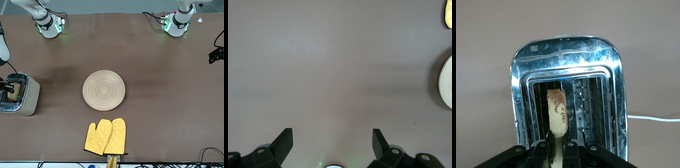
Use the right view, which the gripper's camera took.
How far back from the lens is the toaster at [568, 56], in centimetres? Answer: 16.8 centimetres
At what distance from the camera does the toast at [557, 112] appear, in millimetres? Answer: 142 millimetres
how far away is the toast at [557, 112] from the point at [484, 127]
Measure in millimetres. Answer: 321 millimetres
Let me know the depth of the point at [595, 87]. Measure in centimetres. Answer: 21.8 centimetres
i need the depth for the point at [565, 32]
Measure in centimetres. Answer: 34.3 centimetres
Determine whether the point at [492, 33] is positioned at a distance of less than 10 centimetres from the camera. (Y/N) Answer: N
